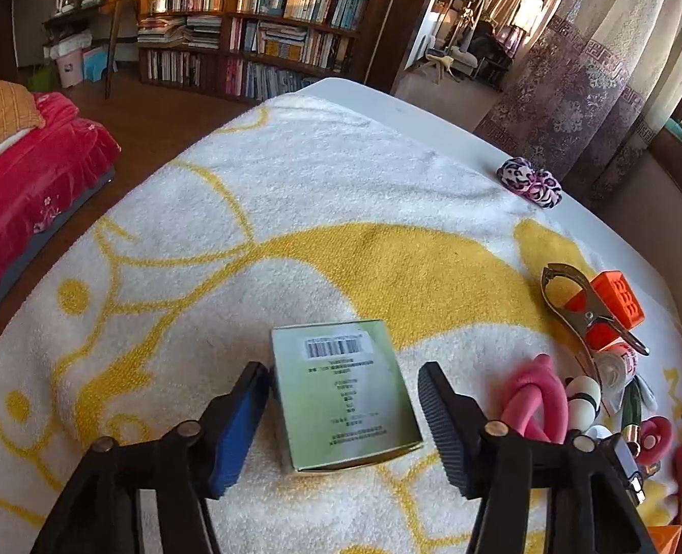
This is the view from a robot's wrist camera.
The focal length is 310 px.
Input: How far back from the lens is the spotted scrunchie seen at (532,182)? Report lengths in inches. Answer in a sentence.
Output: In this image, the depth of the spotted scrunchie seen at (532,182) is roughly 12.1 inches.
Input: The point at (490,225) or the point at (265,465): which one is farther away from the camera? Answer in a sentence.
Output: Comparing the point at (265,465) and the point at (490,225), the more distant object is the point at (490,225).
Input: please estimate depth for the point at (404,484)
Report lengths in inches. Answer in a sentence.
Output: The range from the camera to the point at (404,484) is 4.7 inches.
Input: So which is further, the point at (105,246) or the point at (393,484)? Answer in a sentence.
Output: Seen from the camera, of the point at (105,246) and the point at (393,484) the further one is the point at (105,246).
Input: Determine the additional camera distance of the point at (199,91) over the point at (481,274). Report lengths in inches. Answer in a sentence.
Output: The point at (199,91) is farther from the camera than the point at (481,274) by 52.3 inches.
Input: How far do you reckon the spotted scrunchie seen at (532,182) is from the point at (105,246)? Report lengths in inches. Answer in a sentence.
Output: The real-world distance between the spotted scrunchie seen at (532,182) and the point at (105,246) is approximately 16.0 inches.
